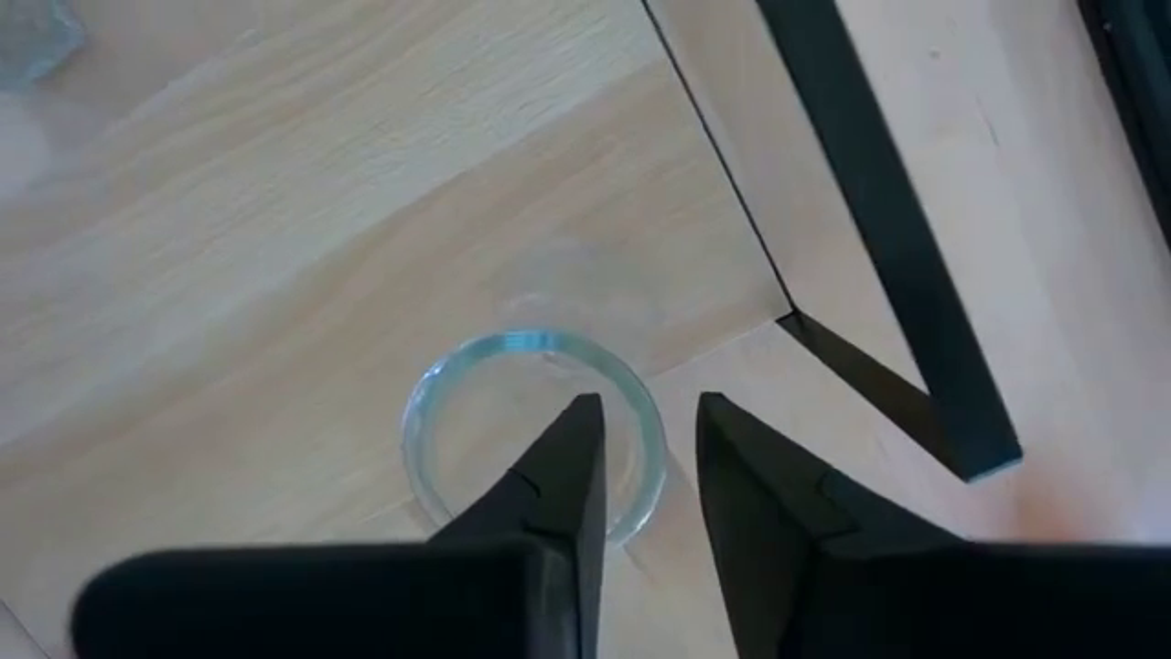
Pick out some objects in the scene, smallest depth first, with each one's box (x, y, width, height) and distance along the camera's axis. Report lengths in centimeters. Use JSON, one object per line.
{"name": "black metal frame", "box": [697, 0, 326, 481], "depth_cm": 10.5}
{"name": "black plastic object", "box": [1080, 0, 91, 242], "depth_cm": 23.8}
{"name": "clear glass object", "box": [403, 243, 263, 303], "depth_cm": 24.7}

